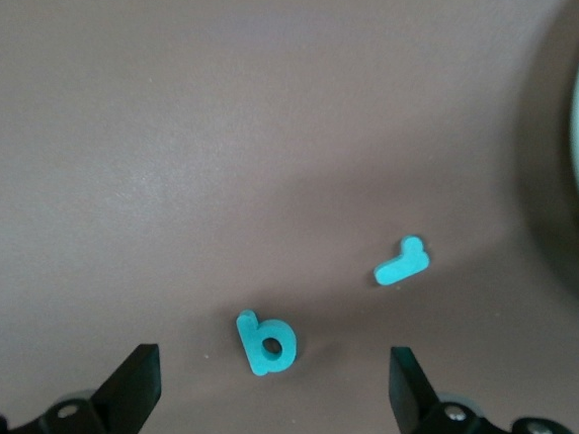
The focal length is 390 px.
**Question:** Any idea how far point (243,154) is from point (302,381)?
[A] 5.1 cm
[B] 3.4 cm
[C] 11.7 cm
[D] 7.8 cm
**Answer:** C

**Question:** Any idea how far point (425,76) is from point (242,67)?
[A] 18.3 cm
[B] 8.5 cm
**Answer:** B

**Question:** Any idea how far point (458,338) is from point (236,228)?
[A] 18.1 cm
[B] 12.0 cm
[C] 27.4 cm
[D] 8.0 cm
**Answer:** B

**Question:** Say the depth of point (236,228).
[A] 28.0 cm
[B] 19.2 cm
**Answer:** B

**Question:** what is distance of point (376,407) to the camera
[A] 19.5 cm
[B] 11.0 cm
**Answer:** A

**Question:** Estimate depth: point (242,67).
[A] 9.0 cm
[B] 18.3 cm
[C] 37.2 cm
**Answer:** B

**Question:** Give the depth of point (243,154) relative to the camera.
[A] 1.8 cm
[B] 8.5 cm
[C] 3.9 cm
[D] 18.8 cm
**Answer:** D

